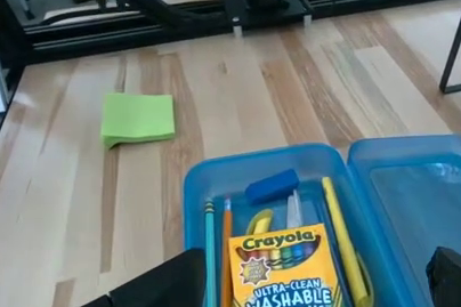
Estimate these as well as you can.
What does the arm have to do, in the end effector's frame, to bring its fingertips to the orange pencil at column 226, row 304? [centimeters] Left 5 cm, down 11 cm, forward 13 cm.
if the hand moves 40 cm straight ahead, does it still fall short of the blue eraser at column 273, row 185 No.
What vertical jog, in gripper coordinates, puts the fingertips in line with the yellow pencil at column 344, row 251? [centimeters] Down 9 cm.
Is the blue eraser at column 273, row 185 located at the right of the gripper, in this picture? No.
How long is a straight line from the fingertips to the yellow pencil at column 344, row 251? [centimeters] 20 cm.
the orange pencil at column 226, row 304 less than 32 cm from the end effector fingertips Yes.
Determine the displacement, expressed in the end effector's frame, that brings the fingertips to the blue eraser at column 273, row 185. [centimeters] Left 2 cm, down 5 cm, forward 23 cm.
